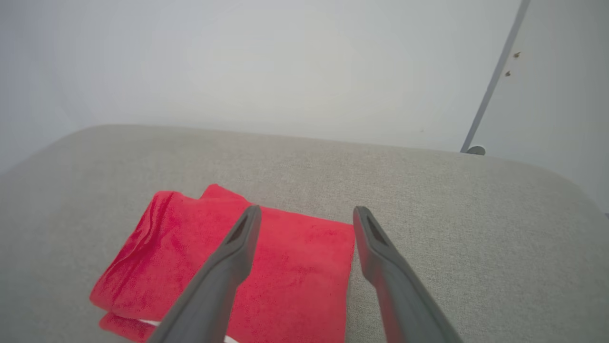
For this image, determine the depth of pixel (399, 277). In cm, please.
It's 7.3 centimetres away.
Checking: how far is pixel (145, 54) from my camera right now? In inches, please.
23.7 inches from the camera.
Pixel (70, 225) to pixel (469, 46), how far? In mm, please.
They're about 731 millimetres apart.
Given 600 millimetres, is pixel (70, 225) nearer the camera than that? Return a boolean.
true
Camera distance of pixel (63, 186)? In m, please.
Pixel (63, 186) sits about 0.380 metres away.
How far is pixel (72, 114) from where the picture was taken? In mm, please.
Approximately 760 millimetres.
